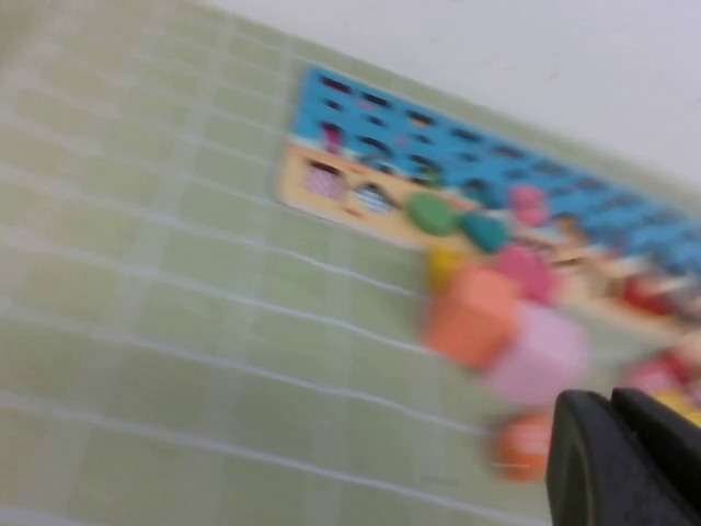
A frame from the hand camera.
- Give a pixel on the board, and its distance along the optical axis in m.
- (438, 144), 0.487 metres
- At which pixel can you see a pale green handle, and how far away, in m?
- not in this picture
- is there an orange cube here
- yep
